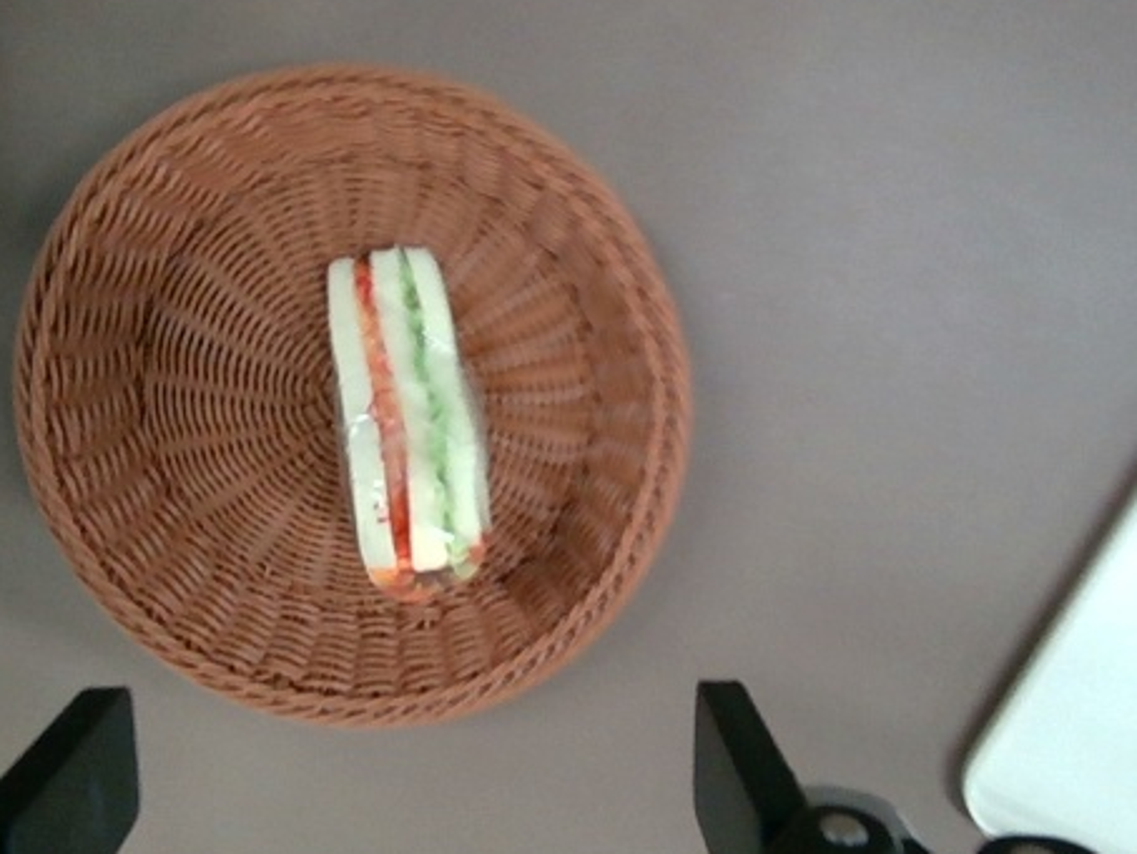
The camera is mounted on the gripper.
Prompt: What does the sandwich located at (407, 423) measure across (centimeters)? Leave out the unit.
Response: 5.5

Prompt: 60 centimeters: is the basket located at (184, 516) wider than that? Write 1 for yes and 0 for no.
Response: 0

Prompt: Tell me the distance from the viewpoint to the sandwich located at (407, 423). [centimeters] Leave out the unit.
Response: 39.6

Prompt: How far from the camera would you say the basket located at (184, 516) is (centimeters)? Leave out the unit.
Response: 47.4

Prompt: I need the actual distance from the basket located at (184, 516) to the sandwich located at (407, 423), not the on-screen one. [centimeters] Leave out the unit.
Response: 15.1

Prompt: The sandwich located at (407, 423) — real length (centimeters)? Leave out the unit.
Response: 14.6

